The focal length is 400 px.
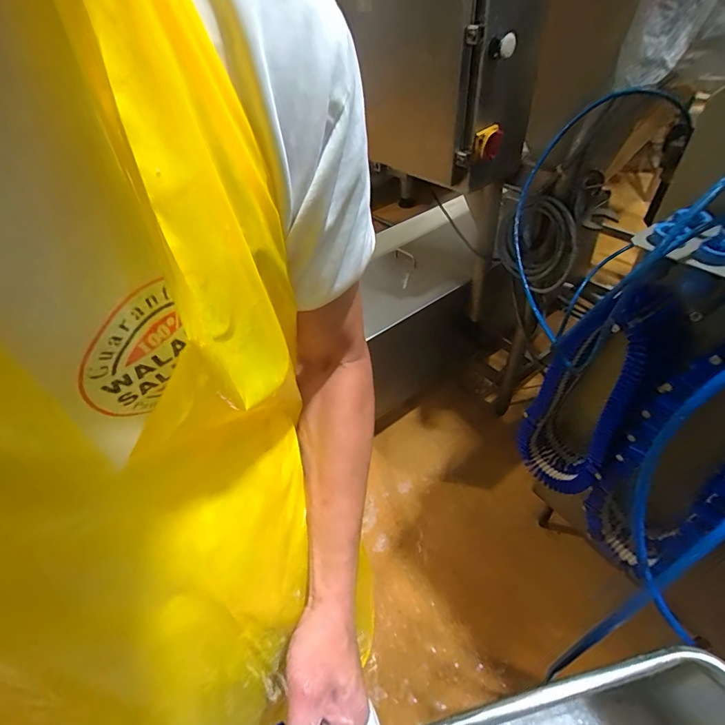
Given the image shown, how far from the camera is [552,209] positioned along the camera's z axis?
0.993 m

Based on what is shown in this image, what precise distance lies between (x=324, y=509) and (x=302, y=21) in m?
0.364

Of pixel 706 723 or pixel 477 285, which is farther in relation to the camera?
pixel 477 285

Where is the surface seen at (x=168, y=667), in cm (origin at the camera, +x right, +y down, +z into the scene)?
(-12.1, 19.0, 25.1)

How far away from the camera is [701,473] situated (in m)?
0.695

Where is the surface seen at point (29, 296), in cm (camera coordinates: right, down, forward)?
(-10.8, -2.1, 13.1)

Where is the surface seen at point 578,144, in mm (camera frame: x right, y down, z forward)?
(490, -494, 916)

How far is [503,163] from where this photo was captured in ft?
3.692

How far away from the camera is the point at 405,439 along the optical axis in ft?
5.328

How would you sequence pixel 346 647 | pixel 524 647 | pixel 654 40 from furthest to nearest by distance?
pixel 524 647 > pixel 654 40 > pixel 346 647

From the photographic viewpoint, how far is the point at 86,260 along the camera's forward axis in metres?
0.141

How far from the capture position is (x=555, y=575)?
115.2cm

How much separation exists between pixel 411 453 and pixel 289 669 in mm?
1258

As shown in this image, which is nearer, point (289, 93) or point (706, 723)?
point (289, 93)

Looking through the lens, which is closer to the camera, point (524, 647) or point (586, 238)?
point (524, 647)

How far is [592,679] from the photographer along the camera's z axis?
0.488 meters

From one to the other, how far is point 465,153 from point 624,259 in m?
1.919

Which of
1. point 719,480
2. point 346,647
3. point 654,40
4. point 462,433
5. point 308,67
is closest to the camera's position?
point 308,67

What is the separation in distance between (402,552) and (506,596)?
314 millimetres

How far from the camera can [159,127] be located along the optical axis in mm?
148

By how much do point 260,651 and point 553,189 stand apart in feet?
3.553

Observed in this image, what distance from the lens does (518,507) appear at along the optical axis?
1.307 m

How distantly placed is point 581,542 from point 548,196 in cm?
99.3
